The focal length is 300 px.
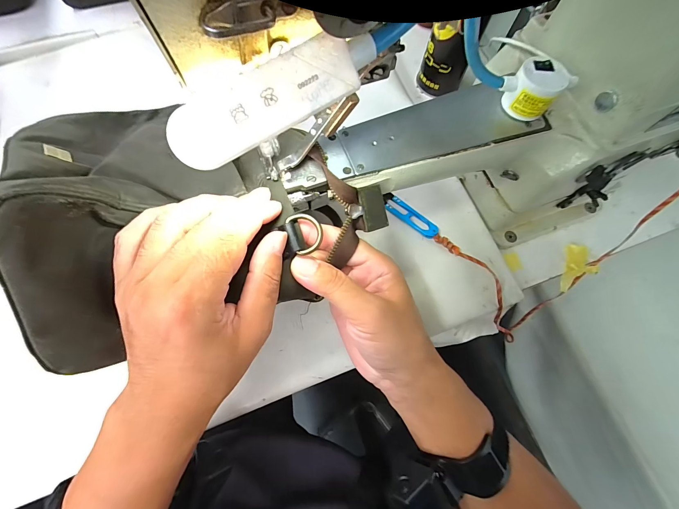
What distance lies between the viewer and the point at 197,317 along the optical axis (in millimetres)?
152

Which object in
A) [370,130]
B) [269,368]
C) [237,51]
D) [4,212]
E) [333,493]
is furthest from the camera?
[333,493]

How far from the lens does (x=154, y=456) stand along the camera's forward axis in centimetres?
17.4

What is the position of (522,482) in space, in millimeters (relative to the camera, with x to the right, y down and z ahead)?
(148, 184, 244)

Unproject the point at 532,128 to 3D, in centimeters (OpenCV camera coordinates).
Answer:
(15.9, -10.4, 24.9)

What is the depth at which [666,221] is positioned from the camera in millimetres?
410

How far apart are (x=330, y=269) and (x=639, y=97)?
0.816ft

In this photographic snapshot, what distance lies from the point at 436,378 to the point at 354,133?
0.196 metres

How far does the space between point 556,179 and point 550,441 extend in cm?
69.1

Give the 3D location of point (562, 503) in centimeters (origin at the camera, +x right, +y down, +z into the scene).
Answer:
(18.5, 20.7, 25.1)

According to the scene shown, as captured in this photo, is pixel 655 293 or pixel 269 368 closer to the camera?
pixel 269 368

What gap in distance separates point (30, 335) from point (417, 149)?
277 mm

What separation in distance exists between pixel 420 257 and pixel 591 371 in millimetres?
432

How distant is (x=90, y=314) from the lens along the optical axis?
0.608 feet

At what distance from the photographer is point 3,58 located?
464mm

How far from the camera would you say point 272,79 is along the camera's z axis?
0.112 meters

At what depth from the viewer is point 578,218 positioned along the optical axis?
38.4cm

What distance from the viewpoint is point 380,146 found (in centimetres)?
23.8

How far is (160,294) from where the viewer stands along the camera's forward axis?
15.4 cm

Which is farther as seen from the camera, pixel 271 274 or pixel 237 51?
pixel 271 274

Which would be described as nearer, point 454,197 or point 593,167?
point 593,167

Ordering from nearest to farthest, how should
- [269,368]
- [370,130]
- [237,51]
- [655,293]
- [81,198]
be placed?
[237,51] → [81,198] → [370,130] → [269,368] → [655,293]

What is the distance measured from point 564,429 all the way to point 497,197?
0.595m
